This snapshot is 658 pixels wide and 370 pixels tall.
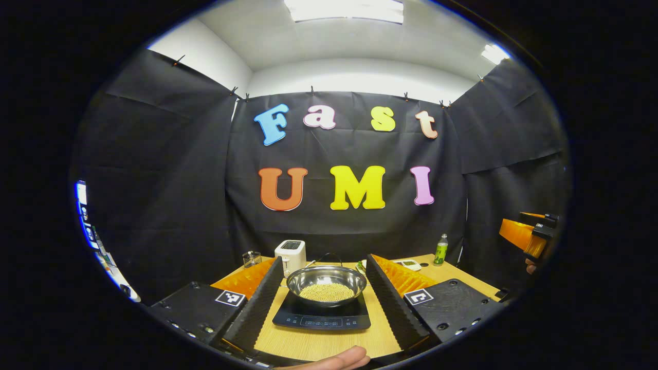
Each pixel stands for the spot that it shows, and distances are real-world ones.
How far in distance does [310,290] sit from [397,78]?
2.166m

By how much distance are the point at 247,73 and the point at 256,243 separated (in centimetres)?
220.7

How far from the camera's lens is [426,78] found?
1215 mm

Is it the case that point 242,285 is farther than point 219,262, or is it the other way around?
point 219,262

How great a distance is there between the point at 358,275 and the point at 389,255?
0.551m

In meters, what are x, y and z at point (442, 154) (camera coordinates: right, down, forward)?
(0.824, -0.264, 0.939)

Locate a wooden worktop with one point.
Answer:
(329, 345)

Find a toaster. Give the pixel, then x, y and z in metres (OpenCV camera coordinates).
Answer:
[290, 254], at (-0.151, 0.320, 0.621)

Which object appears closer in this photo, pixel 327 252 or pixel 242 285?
pixel 242 285

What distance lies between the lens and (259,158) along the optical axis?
99.0 centimetres

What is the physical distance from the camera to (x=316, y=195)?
963 millimetres

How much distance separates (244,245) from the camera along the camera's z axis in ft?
3.002

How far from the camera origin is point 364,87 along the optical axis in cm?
135.0

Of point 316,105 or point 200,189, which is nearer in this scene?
point 200,189

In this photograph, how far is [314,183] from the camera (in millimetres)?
972

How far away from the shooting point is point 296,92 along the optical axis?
1.125 meters

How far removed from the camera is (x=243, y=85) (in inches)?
56.31

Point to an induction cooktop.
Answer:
[322,316]

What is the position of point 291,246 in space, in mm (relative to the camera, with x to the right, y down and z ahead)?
(-167, 314, 707)

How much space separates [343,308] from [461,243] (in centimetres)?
95.8
